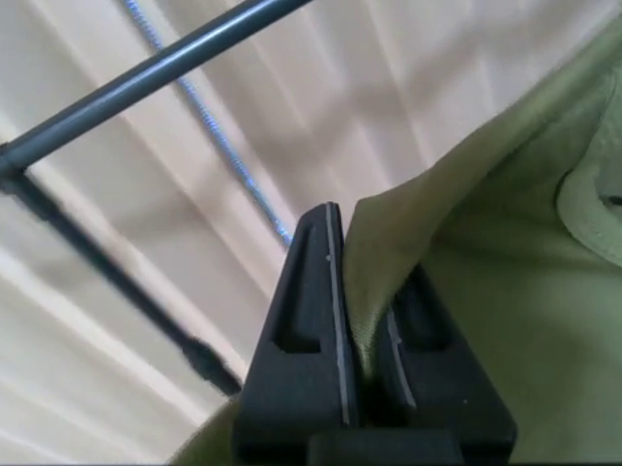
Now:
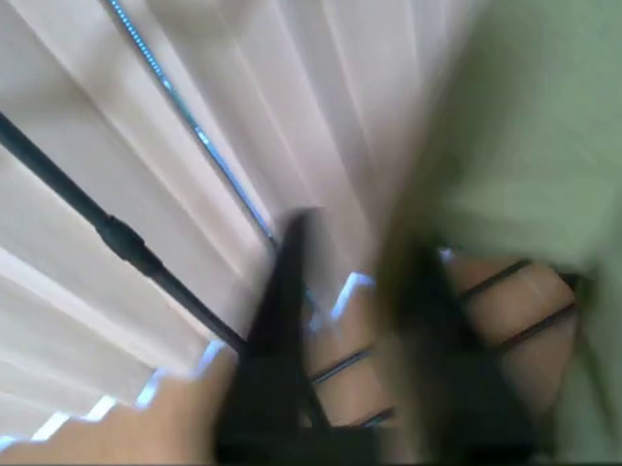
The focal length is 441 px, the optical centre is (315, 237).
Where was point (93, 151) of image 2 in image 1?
[200, 259]
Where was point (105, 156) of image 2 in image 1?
[210, 264]
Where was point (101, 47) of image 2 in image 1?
[212, 177]
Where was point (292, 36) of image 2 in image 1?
[385, 160]
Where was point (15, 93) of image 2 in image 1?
[141, 213]
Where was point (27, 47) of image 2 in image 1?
[154, 178]
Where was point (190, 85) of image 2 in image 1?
[287, 204]
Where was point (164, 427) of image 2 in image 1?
out of view
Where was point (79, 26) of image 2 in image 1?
[196, 161]
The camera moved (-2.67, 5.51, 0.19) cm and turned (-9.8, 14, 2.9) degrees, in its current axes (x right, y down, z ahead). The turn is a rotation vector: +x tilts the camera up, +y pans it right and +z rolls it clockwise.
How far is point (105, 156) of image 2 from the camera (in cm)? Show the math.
Match in image 1: (210, 264)
Lens distortion: small
With the camera's turn undone = (210, 264) rotated by (9.8, -14, -2.9) degrees = (85, 196)
Disparity in y = 196 − 156 = 40 px
Pixels from centre = 196 − 237 = -41 px
Depth = (focal length × move down − pixels from centre × move ahead) ÷ disparity = (441 × 5.51 − (-41) × 0.19) ÷ 40 = (2429.91 − (-7.79)) ÷ 40 = 2437.7 ÷ 40 = 60.9 cm
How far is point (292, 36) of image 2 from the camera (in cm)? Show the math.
Match in image 1: (385, 160)
Lens distortion: small
With the camera's turn undone = (385, 160) rotated by (9.8, -14, -2.9) degrees = (271, 79)
Disparity in y = 79 − 36 = 43 px
Pixels from centre = 79 − 237 = -158 px
Depth = (focal length × move down − pixels from centre × move ahead) ÷ disparity = (441 × 5.51 − (-158) × 0.19) ÷ 43 = (2429.91 − (-30.02)) ÷ 43 = 2459.93 ÷ 43 = 57.2 cm
